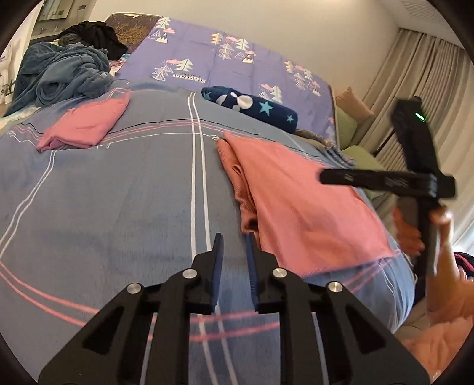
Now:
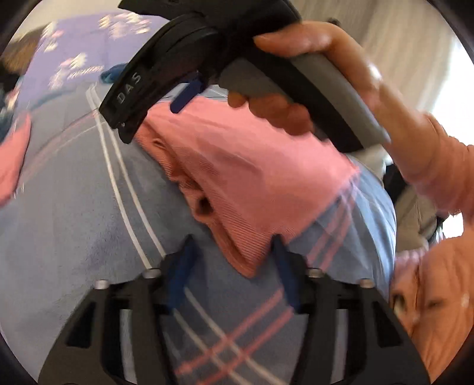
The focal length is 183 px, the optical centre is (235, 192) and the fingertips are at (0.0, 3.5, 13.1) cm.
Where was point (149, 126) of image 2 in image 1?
[234, 153]
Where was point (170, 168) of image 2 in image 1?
[238, 190]
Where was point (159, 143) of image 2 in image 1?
[237, 169]
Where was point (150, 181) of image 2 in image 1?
[220, 193]
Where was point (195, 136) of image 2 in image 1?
[267, 176]
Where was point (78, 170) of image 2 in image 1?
[166, 160]
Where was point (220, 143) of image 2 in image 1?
[284, 189]
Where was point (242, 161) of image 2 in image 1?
[296, 209]
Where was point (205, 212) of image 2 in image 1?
[250, 229]
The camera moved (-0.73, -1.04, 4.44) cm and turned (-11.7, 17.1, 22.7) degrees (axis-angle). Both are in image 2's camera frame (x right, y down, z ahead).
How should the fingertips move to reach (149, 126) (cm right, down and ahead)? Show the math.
Match in image 1: (234, 153)
Lens distortion: too large to triangulate
Depth by eye ~ 18.2 cm
Right of the camera ~ -9.7 cm
Down from the camera ~ -7.4 cm
Offset = (right, down, depth) - fingertips = (-9.7, -7.4, 18.2) - (0.0, 3.5, 13.1) = (-9.7, -10.9, 5.1) cm
Would the fingertips close on that exact spot? no
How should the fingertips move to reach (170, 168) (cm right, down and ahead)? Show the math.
Match in image 1: (238, 190)
Lens distortion: small
Corrected for the turn = (238, 190) rotated by (11.7, -17.1, -22.7) degrees = (174, 162)
Parallax in y = 162 - 168 = -6 px, too small to triangulate
Depth by eye ~ 15.3 cm
Right of the camera ~ -5.7 cm
Down from the camera ~ -2.0 cm
Offset = (right, down, depth) - fingertips = (-5.7, -2.0, 15.3) - (0.0, 3.5, 13.1) = (-5.7, -5.5, 2.2) cm
Would the fingertips close on that exact spot? no
